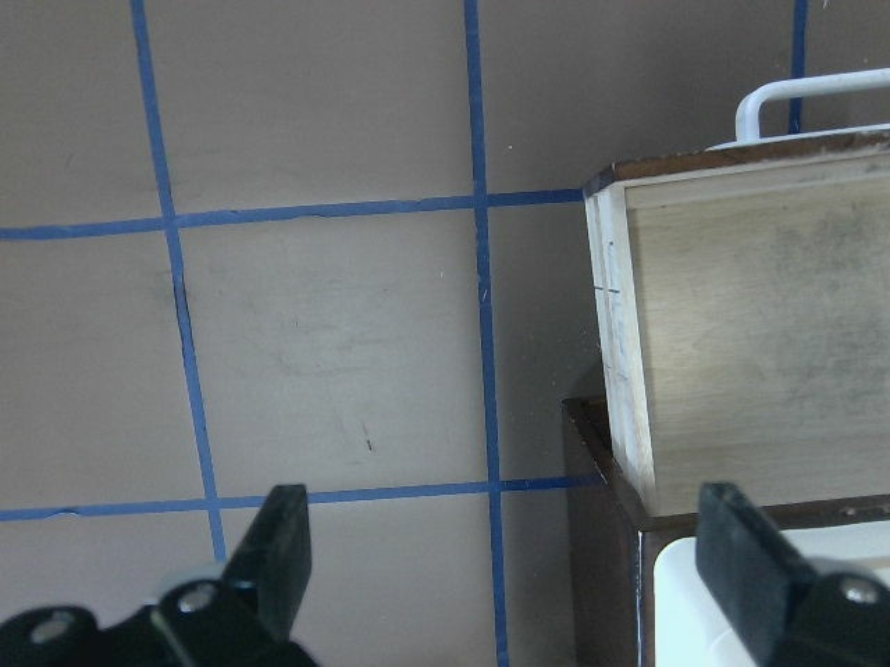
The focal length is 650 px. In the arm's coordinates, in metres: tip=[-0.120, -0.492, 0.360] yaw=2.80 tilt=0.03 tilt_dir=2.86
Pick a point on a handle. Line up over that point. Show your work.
Handle: pixel (851, 82)
Where the gripper would land: (469, 287)
Error right in the image ≈ 0.205 m
Error up in the image ≈ 0.128 m
Image right, in the arm's axes = (cos(yaw), sin(yaw)) = (cos(2.80), sin(2.80)) = (-0.942, 0.335)
Image up, in the arm's axes = (-sin(yaw), cos(yaw)) = (-0.335, -0.942)
Move = error right · image right + error up · image up = 0.205 · (-0.942, 0.335) + 0.128 · (-0.335, -0.942) = (-0.236, -0.052) m
Goal = tip + move = (-0.120, -0.492) + (-0.236, -0.052) = (-0.356, -0.544) m
Length of the move = √((-0.236)² + (-0.052)²) = 0.242 m
Lined up already (within 0.02 m)? 0.242 ≥ 0.02, so no
